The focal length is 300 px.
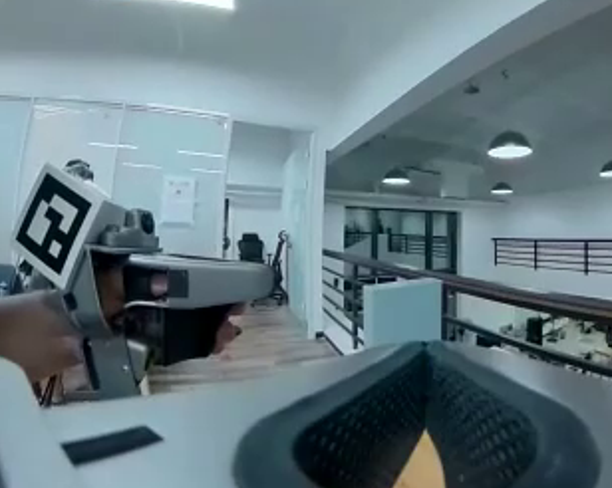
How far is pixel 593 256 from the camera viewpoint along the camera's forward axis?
4334mm

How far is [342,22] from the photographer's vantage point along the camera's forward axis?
2.90 meters

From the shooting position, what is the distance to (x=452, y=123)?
4.89 m

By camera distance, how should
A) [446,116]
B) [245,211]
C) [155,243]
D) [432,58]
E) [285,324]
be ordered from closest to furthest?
[155,243] < [432,58] < [285,324] < [446,116] < [245,211]

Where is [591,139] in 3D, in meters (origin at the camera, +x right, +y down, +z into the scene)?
(5.428, -1.954, 3.800)

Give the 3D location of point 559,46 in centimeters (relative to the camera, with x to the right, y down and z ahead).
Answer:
(267.1, -223.9, 205.4)

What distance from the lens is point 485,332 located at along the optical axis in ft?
3.89

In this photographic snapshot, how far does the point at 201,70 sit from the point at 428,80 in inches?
100.01

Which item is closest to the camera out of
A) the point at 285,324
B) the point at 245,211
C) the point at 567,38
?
the point at 567,38

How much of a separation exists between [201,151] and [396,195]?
4.00m

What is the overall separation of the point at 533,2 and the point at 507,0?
0.17 m

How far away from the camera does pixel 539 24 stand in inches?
29.89

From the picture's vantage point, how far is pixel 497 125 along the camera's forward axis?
4527mm

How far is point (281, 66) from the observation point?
3.16m

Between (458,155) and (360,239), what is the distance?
2806mm

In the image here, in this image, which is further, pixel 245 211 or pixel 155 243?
pixel 245 211

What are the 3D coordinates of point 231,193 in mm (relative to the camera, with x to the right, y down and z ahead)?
(-1343, -868, 5617)

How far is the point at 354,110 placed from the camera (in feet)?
8.71

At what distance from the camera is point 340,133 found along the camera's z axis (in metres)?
3.00

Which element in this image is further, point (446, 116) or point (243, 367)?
point (446, 116)

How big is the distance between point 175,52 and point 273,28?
3.512 feet

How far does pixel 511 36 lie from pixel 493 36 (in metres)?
0.08

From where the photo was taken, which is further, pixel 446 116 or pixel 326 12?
pixel 446 116
